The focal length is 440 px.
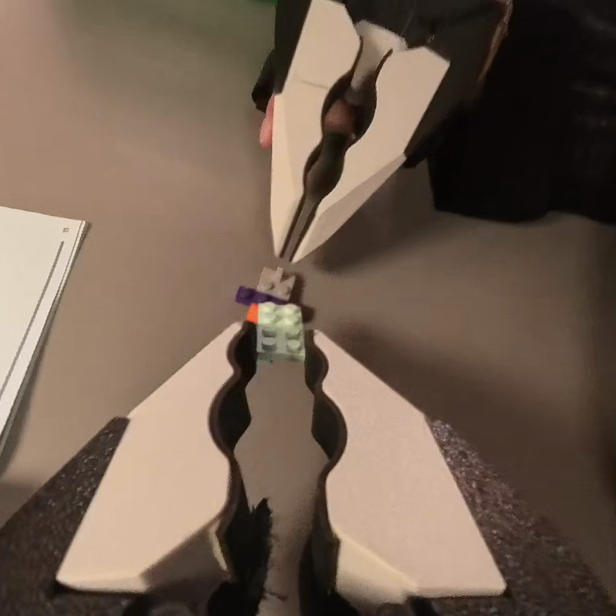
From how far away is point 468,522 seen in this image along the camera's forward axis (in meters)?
0.07

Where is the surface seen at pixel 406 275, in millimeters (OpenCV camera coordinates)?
(54, -14, 251)

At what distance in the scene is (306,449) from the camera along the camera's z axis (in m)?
0.17

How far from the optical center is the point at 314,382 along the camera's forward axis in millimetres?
124

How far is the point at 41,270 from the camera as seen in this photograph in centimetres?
19.2

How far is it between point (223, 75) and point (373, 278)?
0.18m

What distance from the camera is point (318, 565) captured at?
0.239 feet

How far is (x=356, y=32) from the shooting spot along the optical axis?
0.20m

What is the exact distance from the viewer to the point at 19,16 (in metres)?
0.30

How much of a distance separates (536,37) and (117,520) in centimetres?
31.0

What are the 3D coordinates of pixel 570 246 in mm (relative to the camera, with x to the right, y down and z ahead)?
(169, -35, 306)

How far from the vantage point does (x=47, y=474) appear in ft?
0.47

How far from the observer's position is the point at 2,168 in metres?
0.22

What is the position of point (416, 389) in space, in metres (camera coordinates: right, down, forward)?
(0.051, 0.041, 0.208)
